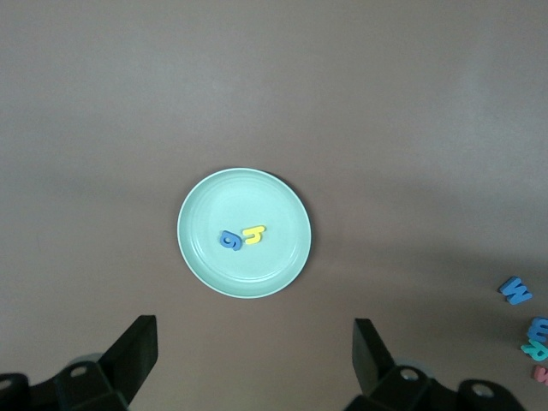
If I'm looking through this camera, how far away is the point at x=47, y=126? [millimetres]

507 mm

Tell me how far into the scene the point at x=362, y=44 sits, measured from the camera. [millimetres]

442 mm

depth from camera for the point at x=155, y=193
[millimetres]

514 mm

